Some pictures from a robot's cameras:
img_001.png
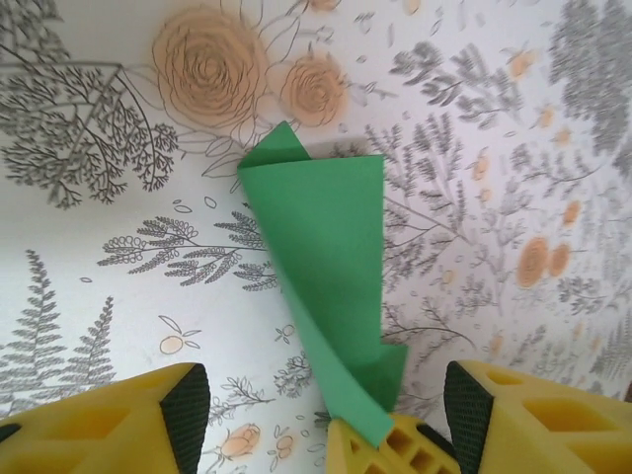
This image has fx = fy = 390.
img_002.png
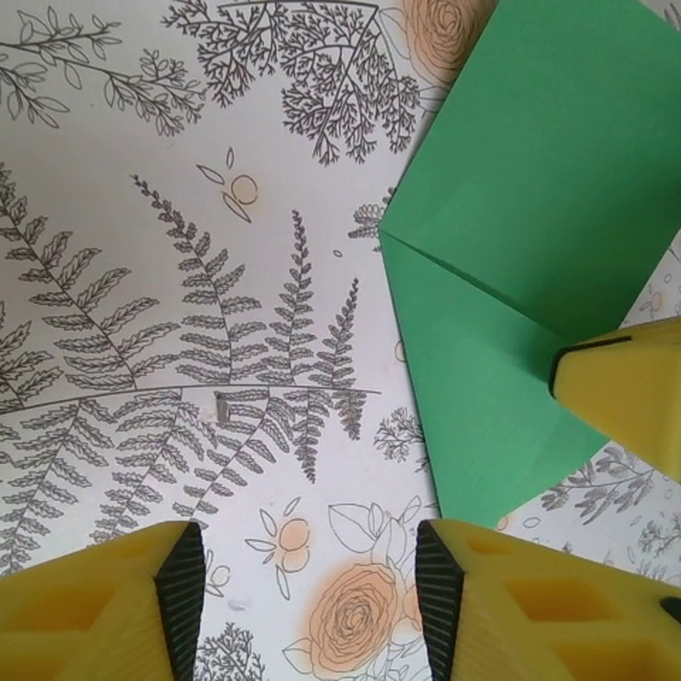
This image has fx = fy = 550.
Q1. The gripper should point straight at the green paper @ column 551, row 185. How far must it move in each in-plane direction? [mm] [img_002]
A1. Translate 78mm right and 40mm up.

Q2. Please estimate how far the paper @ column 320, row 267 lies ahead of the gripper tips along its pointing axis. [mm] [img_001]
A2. Around 80mm to go.

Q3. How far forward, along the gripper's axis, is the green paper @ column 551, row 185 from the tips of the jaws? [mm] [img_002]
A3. The green paper @ column 551, row 185 is 110mm ahead.

